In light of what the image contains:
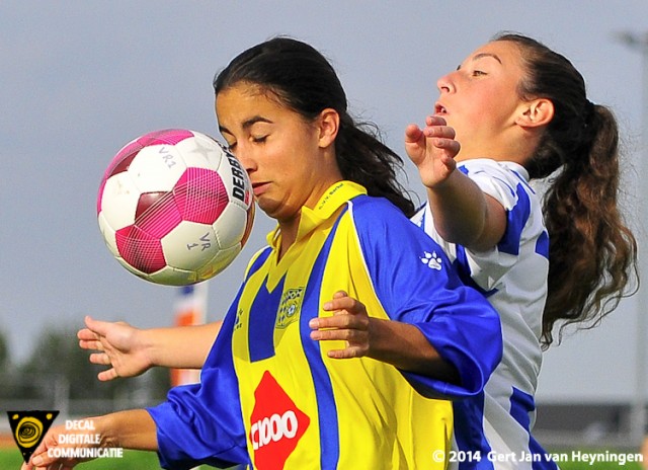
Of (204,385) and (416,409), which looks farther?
(204,385)

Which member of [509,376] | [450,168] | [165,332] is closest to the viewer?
[450,168]

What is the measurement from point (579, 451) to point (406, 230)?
7442 millimetres

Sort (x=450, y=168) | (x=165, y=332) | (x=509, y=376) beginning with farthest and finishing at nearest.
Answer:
1. (x=165, y=332)
2. (x=509, y=376)
3. (x=450, y=168)

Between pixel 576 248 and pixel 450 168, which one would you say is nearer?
pixel 450 168

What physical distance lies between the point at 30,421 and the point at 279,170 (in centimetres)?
237

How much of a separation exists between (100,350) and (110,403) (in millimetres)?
28140

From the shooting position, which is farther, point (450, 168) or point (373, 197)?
point (373, 197)

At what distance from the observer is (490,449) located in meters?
6.37

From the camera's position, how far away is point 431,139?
5574mm

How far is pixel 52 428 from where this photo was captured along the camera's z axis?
7277 mm

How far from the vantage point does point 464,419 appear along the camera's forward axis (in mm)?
6328

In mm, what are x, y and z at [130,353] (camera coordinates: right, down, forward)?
(-638, 388, 7941)

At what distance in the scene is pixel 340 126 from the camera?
7078 millimetres

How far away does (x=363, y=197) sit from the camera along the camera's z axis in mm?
6574

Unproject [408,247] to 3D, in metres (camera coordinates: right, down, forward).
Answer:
(0.21, 0.03, 6.04)

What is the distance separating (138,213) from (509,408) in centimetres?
114

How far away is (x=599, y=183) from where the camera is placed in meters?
7.50

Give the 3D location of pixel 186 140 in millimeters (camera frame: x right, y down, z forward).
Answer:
(-378, -261, 6656)

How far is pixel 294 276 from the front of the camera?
22.1ft

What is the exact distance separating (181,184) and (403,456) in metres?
0.97

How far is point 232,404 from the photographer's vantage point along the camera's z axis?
23.9 ft

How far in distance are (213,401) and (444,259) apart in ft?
4.96
